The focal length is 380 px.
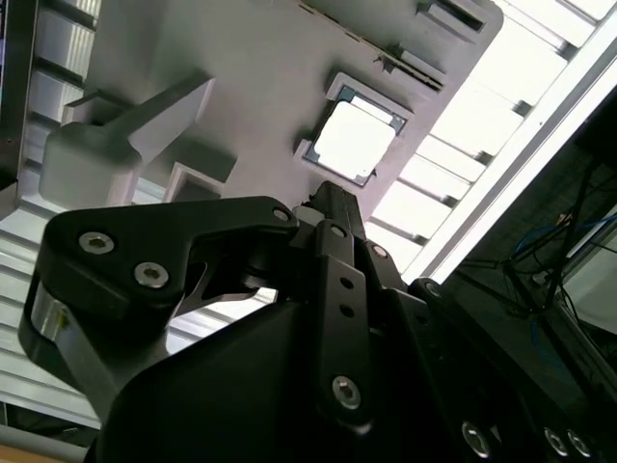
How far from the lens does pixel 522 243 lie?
127.1cm

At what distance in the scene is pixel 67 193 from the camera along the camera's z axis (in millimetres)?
135

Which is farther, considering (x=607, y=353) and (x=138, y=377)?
(x=607, y=353)

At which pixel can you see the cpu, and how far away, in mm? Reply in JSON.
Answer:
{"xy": [356, 144], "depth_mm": 249}

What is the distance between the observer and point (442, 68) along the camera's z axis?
23.8 cm

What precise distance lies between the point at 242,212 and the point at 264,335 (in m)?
0.043

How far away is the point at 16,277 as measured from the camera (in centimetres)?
34.7

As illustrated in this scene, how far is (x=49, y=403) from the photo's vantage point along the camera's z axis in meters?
0.447

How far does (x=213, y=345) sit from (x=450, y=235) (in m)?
0.273

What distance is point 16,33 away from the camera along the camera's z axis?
0.225 meters

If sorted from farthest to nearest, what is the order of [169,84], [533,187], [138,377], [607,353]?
[607,353]
[533,187]
[169,84]
[138,377]

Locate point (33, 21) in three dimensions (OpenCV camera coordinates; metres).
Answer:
(-0.162, -0.122, 0.223)

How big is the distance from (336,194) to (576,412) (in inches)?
85.71

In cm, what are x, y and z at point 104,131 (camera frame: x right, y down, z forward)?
(-7.4, -3.6, 13.9)

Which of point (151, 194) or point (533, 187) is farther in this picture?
point (533, 187)

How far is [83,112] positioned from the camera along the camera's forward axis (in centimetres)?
23.4

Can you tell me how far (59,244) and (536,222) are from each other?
1413mm

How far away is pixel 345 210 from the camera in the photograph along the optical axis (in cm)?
15.5
